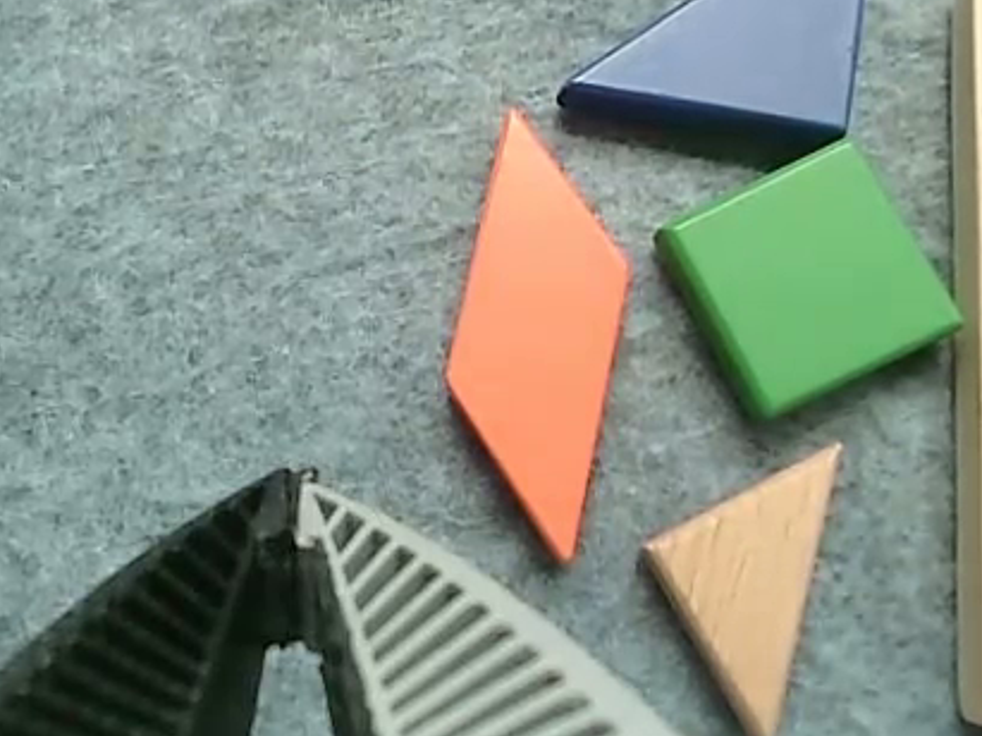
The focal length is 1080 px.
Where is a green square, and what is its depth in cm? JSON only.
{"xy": [808, 280], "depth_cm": 17.2}
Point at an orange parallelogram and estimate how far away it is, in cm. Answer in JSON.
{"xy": [538, 323], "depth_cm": 17.3}
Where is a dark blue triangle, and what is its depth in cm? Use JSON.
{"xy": [749, 25], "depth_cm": 18.1}
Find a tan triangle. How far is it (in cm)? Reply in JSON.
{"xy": [749, 579], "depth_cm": 16.4}
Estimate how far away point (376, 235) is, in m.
0.19
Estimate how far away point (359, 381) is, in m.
0.18
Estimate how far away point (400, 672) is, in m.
0.10
